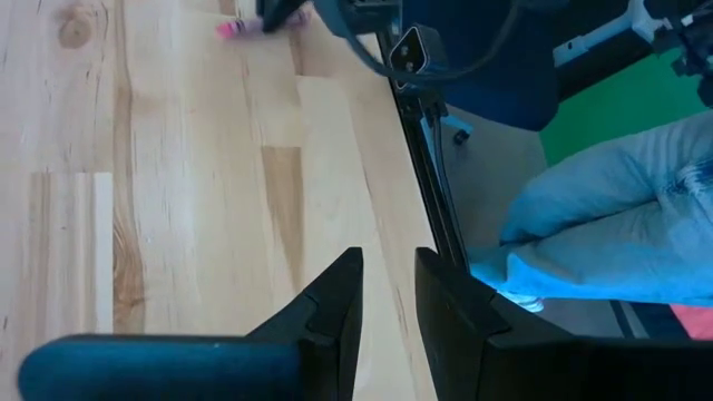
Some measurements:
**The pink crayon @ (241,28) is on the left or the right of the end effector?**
left

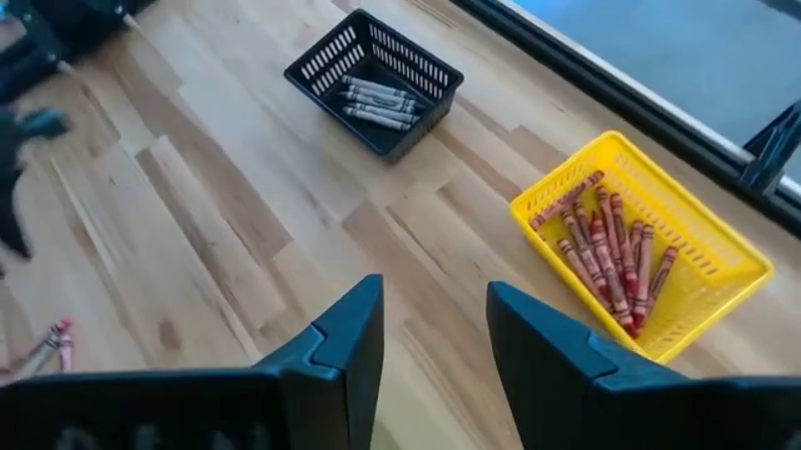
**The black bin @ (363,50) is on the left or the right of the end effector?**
left

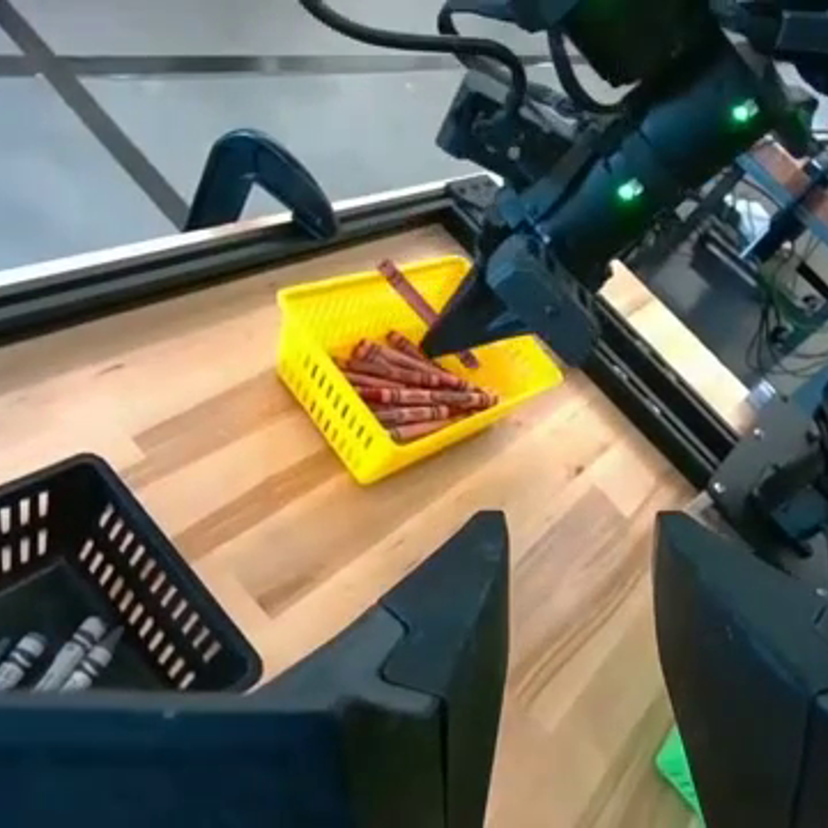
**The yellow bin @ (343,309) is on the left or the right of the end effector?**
left

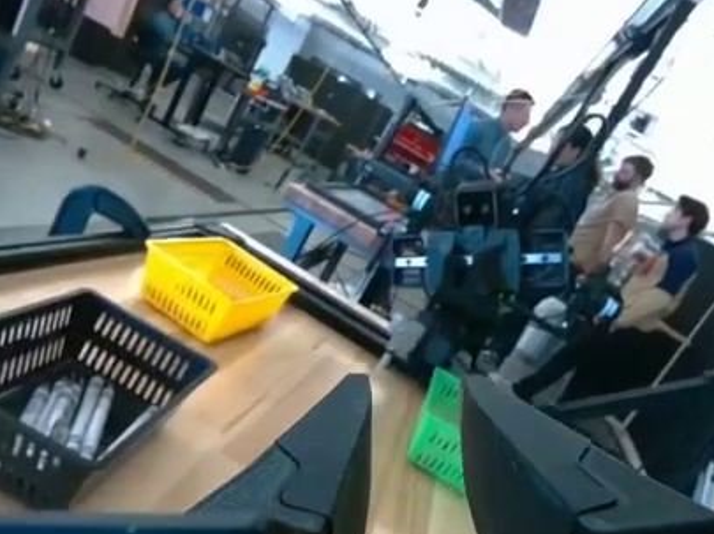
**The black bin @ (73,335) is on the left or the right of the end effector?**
left

